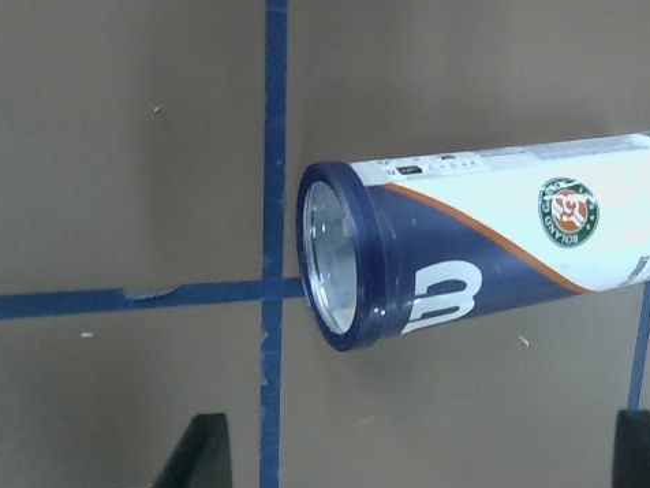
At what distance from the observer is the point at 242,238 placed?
287 mm

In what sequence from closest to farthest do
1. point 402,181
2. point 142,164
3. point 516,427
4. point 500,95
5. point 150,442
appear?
1. point 402,181
2. point 142,164
3. point 150,442
4. point 500,95
5. point 516,427

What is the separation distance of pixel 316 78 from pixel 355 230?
89 mm

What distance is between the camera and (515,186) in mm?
254

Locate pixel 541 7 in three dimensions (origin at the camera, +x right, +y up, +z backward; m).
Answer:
(0.108, 0.118, -0.316)

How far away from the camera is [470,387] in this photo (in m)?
0.345

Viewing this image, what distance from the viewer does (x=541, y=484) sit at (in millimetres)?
377

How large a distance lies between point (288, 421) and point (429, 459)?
3.47 inches

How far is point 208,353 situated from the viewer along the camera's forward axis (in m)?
0.291

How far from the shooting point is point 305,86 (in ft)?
0.933

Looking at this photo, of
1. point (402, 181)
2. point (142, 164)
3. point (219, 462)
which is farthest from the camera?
point (142, 164)

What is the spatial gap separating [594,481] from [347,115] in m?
0.284

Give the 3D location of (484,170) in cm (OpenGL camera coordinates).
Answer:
(6.4, 3.0, -25.7)

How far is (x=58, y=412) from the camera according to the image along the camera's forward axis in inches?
10.79

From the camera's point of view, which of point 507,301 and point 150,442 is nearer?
point 507,301

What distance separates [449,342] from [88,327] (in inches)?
6.95

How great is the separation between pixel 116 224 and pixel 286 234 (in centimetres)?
7.2

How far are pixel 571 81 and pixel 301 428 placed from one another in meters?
0.227

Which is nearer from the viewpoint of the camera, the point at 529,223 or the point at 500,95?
the point at 529,223

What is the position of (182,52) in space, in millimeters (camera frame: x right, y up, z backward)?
(-57, 77, -266)

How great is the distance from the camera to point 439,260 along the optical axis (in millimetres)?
236

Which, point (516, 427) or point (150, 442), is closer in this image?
point (150, 442)

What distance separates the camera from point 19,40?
24.7cm
